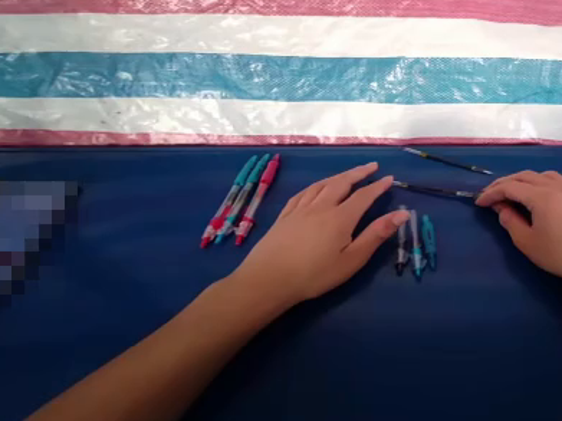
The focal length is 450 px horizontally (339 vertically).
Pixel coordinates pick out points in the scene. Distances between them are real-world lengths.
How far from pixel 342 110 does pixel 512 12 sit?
0.239 meters

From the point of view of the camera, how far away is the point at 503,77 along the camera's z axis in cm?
42.3

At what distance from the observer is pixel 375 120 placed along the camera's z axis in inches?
20.14

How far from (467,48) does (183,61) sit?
311 mm

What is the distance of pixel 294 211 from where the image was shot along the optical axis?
431mm

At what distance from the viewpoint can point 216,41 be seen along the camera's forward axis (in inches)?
18.73

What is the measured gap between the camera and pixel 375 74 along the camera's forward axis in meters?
0.462

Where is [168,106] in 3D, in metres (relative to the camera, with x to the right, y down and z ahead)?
(-0.130, -0.163, 0.572)

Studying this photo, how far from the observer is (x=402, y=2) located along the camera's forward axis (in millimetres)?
376

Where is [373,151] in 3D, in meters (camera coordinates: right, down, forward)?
(0.105, -0.086, 0.522)

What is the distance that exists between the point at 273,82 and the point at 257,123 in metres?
0.075

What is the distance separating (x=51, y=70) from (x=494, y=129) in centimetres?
50.5

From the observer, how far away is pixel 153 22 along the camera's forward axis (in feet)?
1.555

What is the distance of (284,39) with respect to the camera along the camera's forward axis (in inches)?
17.70

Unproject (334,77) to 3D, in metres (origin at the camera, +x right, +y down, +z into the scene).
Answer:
(0.053, -0.190, 0.481)

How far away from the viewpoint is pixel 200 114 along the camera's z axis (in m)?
0.570
